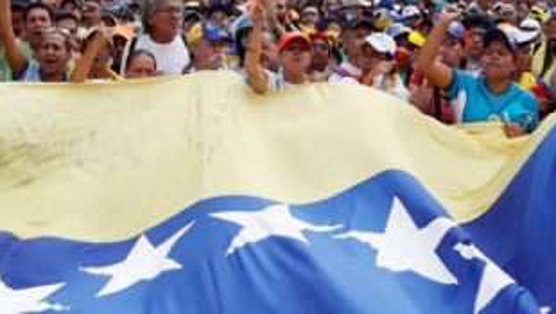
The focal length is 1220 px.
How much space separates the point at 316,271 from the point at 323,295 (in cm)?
14

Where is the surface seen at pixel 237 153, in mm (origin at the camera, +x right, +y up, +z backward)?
(-179, 16, -5396)

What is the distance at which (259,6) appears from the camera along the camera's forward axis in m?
6.98

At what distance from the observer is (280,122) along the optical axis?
5.79m

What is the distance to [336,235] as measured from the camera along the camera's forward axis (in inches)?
195

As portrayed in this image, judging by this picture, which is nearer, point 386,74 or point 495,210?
point 495,210

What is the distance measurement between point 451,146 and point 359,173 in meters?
0.69

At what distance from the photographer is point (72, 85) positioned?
6217mm

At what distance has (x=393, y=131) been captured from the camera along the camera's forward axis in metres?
5.80

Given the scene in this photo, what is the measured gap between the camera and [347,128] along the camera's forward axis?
18.8ft

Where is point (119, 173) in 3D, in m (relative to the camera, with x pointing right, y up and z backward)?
(-0.72, -0.07, -5.49)

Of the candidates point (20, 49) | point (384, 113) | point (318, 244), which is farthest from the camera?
point (20, 49)

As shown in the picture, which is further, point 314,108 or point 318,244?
point 314,108

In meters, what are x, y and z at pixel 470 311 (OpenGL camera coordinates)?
(0.73, -0.58, -4.70)

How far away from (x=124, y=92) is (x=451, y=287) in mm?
2098

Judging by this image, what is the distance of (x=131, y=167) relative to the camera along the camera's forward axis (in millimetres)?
5486

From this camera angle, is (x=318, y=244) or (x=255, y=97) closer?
(x=318, y=244)

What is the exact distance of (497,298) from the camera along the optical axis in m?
4.71

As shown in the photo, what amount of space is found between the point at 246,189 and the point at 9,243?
1035mm

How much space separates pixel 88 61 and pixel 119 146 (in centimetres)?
129

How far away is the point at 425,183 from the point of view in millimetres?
5659

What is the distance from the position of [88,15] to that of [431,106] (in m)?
5.68

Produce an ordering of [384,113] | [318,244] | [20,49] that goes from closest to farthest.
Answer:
[318,244] < [384,113] < [20,49]
